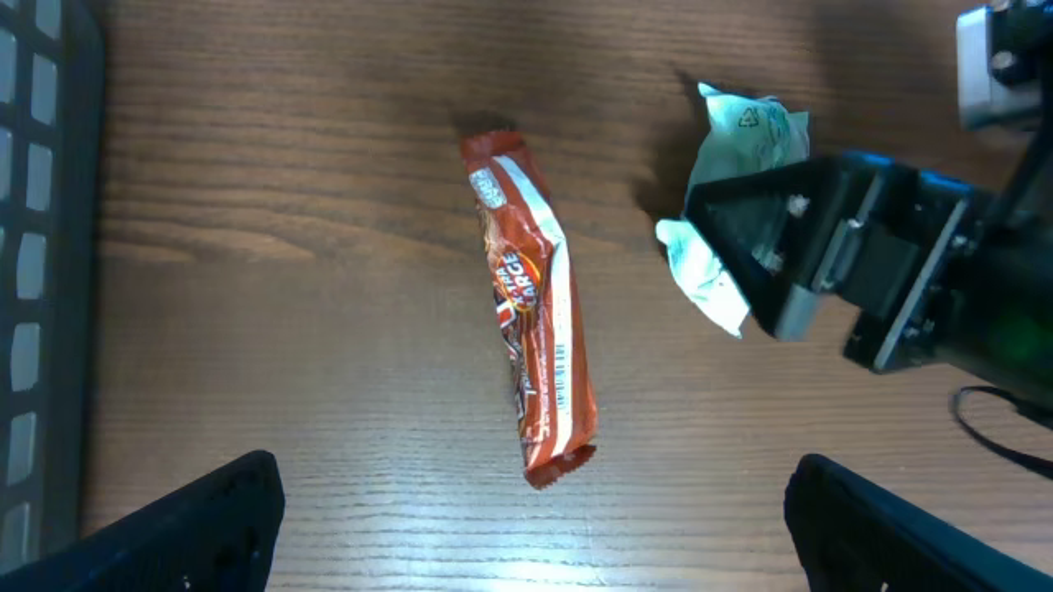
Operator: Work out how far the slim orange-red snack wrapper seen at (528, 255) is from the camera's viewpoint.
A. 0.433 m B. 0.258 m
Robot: B.
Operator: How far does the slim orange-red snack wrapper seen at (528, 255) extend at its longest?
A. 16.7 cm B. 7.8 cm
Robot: A.
